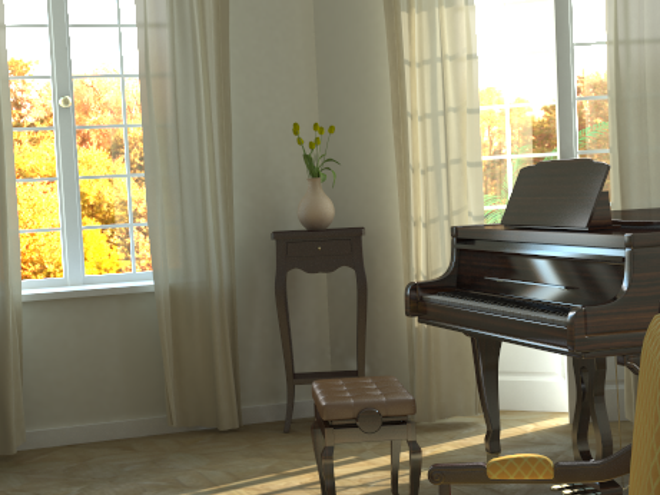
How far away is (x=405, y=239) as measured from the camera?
23.4 ft

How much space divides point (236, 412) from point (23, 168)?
6.06 ft

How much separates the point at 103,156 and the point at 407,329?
2.03m

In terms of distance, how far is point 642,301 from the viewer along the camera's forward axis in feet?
14.9

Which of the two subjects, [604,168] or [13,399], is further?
[13,399]

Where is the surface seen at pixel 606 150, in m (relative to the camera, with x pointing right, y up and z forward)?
(1.50, 0.52, 6.89)

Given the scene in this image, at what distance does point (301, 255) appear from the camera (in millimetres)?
7029

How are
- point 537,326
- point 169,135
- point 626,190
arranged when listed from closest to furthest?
point 537,326 → point 626,190 → point 169,135

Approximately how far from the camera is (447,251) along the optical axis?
703cm

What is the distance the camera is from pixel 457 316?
5.44 meters

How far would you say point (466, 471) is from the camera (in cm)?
305

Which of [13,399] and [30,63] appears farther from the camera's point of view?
[30,63]

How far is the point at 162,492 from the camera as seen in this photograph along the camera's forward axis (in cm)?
583

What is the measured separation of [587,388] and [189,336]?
101 inches

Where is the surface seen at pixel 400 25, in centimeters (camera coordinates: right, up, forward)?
(39, 124, 709)

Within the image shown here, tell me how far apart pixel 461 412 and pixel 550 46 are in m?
2.13

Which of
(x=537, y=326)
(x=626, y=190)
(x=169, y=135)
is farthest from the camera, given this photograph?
(x=169, y=135)

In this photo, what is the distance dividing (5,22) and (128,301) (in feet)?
5.43

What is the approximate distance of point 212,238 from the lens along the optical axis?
23.3 feet

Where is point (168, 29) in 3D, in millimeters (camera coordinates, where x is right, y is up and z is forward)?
(-891, 1201, 7006)

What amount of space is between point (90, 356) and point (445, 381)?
78.4 inches

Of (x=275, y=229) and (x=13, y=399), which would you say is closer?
(x=13, y=399)

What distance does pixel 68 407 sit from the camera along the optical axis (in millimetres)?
7042
